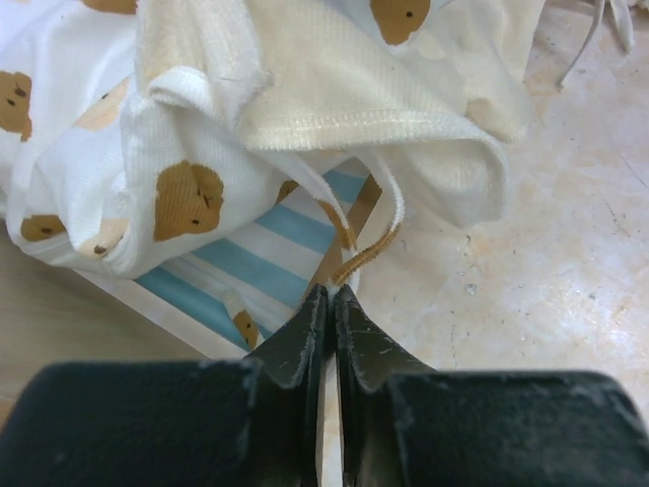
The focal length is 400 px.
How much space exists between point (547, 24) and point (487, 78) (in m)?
0.261

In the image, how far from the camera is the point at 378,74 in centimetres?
12.8

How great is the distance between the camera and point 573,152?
34.1 centimetres

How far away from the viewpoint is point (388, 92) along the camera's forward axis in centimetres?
12.7

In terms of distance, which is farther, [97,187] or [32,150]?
[32,150]

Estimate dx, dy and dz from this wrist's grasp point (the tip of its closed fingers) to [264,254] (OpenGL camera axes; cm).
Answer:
(-4.4, 1.3, -11.1)

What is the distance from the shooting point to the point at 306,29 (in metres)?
0.124

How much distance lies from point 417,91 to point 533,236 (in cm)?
24.3

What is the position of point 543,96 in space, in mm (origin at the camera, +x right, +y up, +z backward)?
(197, 136, -361)

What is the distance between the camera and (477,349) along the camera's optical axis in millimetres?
305

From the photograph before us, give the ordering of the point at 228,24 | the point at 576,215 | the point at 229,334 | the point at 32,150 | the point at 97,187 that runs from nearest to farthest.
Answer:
the point at 228,24, the point at 97,187, the point at 32,150, the point at 229,334, the point at 576,215

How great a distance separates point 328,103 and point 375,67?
20 mm

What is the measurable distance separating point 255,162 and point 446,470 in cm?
13.8

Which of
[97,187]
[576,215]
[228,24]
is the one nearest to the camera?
[228,24]

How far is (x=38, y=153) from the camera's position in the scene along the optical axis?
0.613ft

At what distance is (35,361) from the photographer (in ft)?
0.510

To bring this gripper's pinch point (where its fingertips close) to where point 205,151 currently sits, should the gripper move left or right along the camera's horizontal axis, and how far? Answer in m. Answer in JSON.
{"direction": "left", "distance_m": 0.045}

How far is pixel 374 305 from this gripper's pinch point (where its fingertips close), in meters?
0.185

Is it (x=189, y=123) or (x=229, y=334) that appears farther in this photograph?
(x=229, y=334)

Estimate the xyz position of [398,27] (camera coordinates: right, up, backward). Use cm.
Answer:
(3.3, 10.3, -18.7)

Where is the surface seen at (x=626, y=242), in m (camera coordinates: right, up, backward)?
(0.235, 0.001, -0.311)

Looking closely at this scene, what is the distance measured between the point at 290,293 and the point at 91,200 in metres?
0.124

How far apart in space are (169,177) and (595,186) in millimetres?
339

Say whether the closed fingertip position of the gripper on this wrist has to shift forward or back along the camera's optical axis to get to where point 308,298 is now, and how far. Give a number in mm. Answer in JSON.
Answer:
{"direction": "back", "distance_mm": 19}

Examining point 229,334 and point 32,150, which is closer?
point 32,150

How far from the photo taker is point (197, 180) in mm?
146

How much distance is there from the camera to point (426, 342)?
1.024ft
